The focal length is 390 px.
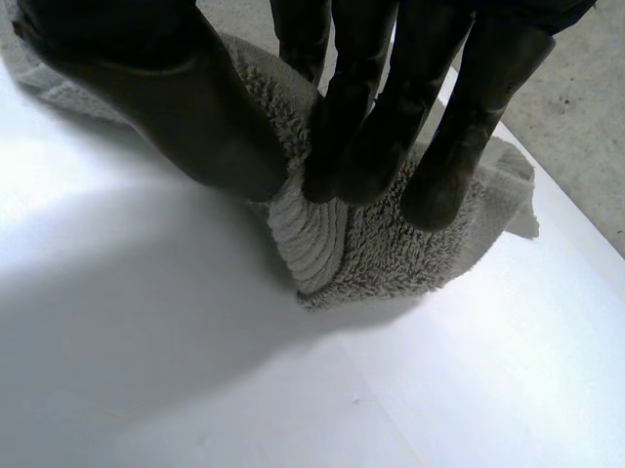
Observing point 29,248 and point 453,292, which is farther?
point 453,292

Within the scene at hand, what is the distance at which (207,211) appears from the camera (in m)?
0.165

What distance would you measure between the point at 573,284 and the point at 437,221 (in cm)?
33.0

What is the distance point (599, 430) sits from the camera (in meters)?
0.239

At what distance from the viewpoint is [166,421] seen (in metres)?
0.114

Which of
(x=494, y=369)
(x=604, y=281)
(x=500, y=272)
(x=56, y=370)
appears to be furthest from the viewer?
(x=604, y=281)

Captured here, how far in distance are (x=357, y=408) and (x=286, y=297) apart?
52mm

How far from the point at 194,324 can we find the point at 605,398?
29.4cm

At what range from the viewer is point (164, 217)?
0.497ft

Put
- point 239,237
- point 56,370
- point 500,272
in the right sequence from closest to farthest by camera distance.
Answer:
point 56,370 < point 239,237 < point 500,272

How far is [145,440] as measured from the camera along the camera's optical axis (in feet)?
0.358

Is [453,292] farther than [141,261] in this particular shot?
Yes

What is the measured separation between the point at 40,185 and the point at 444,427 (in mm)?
188

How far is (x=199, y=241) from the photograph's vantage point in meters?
0.155

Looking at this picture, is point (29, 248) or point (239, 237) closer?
point (29, 248)

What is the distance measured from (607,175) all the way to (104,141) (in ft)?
2.028

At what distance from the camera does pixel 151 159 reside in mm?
165

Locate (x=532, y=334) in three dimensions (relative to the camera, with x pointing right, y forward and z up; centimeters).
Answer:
(15.0, 25.6, -7.0)

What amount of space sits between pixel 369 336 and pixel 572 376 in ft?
0.583

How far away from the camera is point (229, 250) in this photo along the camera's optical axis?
160 mm

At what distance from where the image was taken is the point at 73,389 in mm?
107

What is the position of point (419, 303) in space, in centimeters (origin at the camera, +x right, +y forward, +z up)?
(6.0, 20.8, -3.9)

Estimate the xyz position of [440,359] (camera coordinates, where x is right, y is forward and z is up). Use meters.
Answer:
(0.066, 0.192, -0.064)
